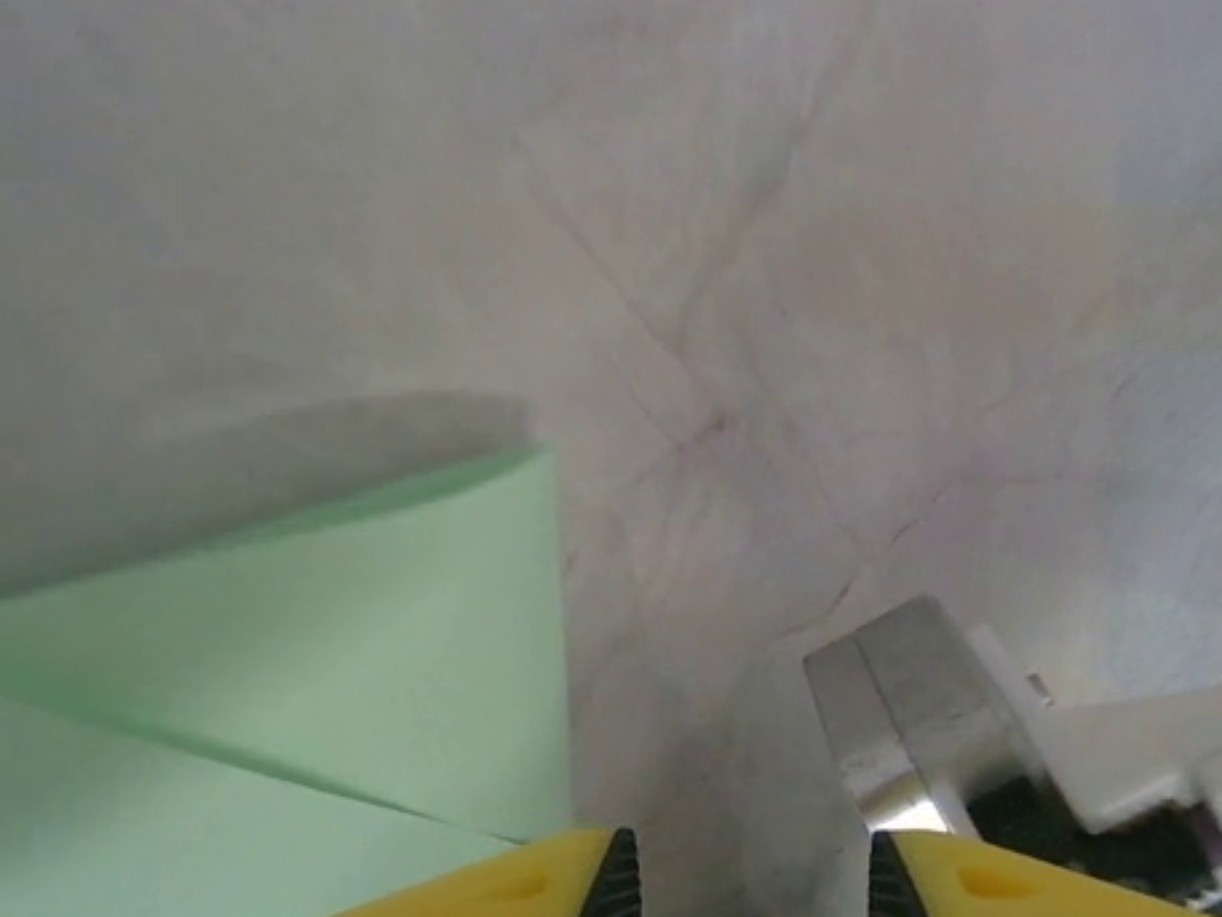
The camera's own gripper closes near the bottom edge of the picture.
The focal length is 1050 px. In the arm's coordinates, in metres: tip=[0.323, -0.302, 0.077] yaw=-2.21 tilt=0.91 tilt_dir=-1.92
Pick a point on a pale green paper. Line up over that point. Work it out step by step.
Pale green paper: at (364, 648)
Going straight down, the gripper lands at: (364, 700)
Error right in the picture ≈ 0.001 m
Error up in the picture ≈ 0.007 m
Picture right, in the arm's axes = (cos(yaw), sin(yaw)) = (cos(-2.21), sin(-2.21)) = (-0.597, -0.803)
Picture up, in the arm's axes = (-sin(yaw), cos(yaw)) = (0.803, -0.597)
Move = error right × picture right + error up × picture up = 0.001 × (-0.597, -0.803) + 0.007 × (0.803, -0.597) = (0.005, -0.005) m
Goal = tip + move = (0.323, -0.302) + (0.005, -0.005) = (0.328, -0.307) m
Distance to move = √(0.005² + (-0.005)²) = 0.007 m
Lined up already (within 0.02 m)? 0.007 < 0.02, so yes
